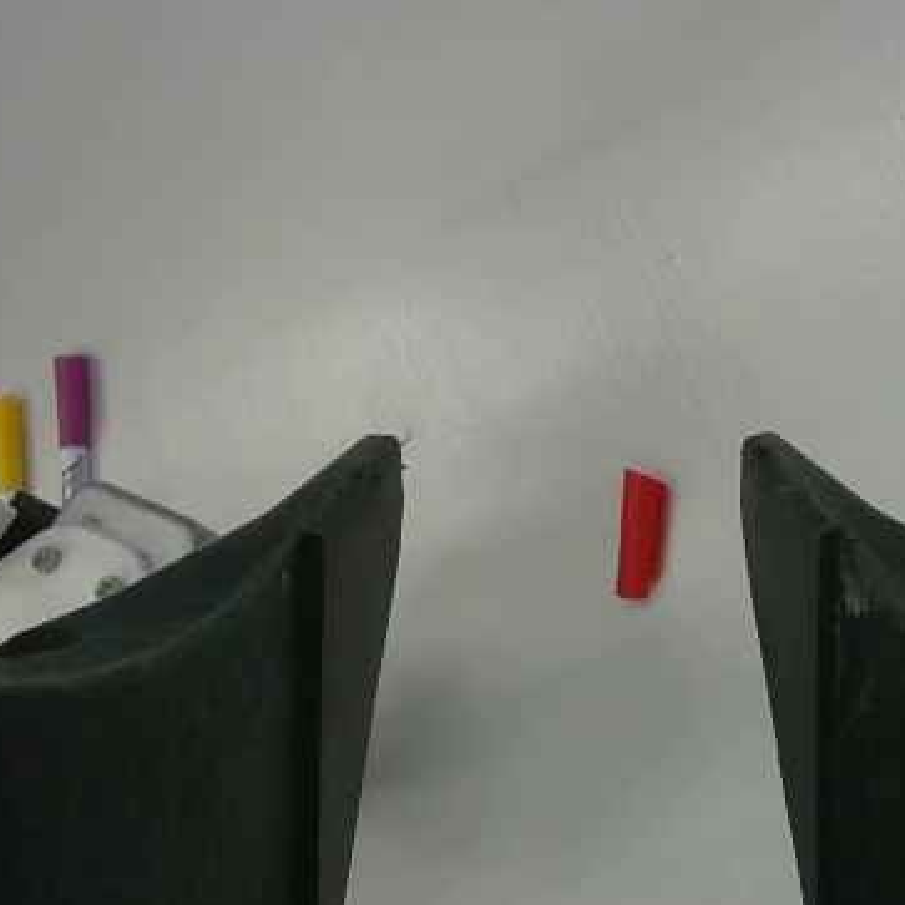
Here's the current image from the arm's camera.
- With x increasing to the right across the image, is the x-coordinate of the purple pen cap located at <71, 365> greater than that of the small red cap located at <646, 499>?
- No
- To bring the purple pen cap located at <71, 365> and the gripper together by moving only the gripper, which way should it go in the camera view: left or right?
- Left
